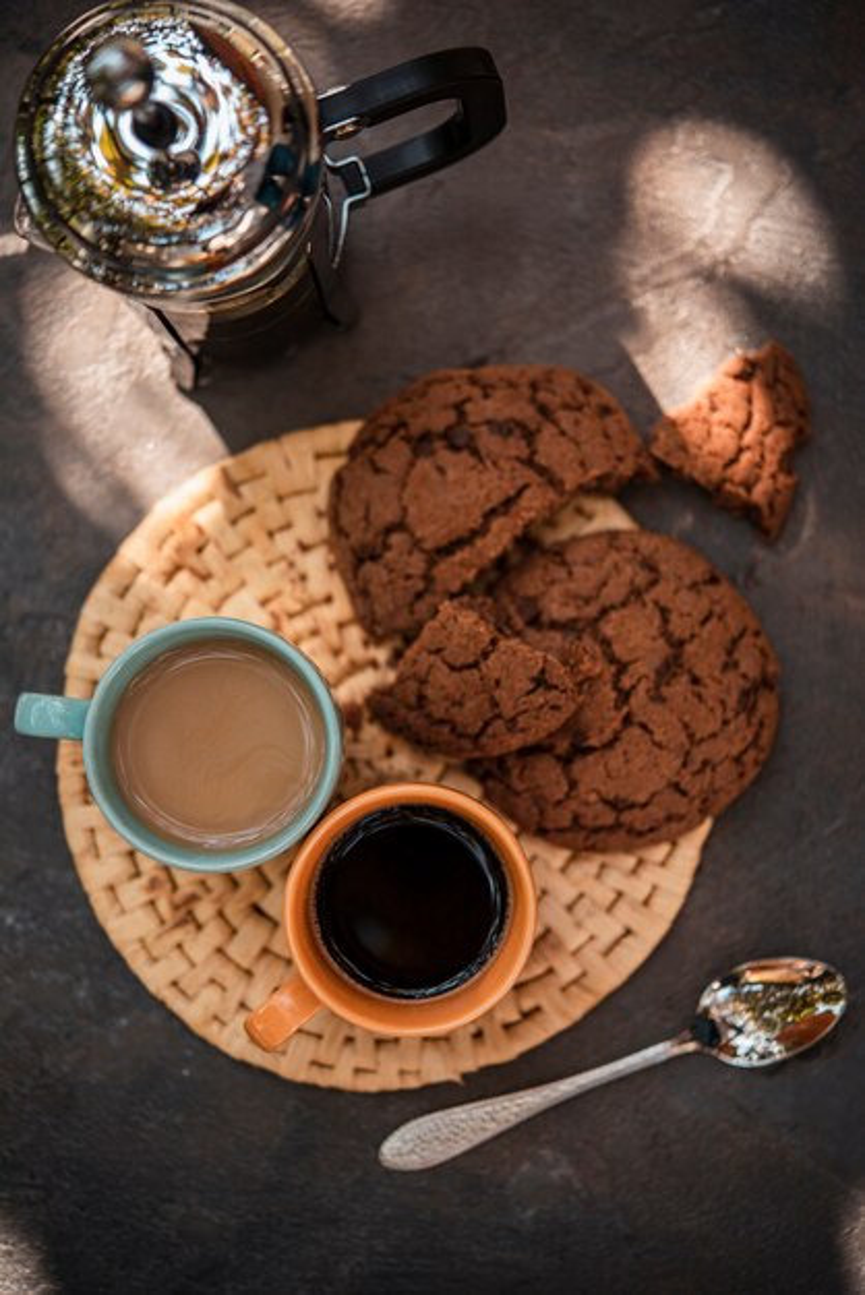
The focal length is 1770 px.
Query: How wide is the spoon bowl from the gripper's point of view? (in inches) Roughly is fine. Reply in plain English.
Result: 1 inch
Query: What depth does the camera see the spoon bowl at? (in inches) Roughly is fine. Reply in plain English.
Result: Depth: 20 inches.
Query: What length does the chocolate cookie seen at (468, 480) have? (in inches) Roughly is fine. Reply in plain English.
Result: About 3 inches, I think.
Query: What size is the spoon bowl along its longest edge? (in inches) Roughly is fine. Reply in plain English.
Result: It's about 2 inches long.
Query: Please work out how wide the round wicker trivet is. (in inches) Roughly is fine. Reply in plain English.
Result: Something like 7 inches.
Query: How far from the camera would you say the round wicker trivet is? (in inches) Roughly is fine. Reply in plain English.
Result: Somewhere near 20 inches.
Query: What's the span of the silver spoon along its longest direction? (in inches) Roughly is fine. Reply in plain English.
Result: 6 inches.
